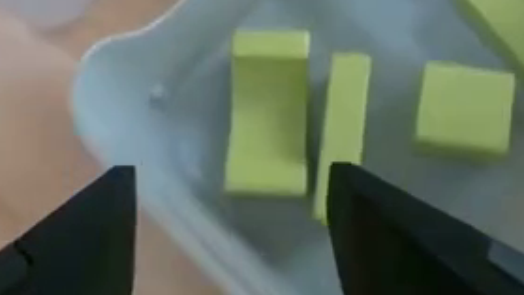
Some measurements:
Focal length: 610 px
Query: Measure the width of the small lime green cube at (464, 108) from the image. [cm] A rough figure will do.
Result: approximately 3 cm
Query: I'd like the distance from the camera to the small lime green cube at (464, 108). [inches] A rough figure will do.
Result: approximately 8 in
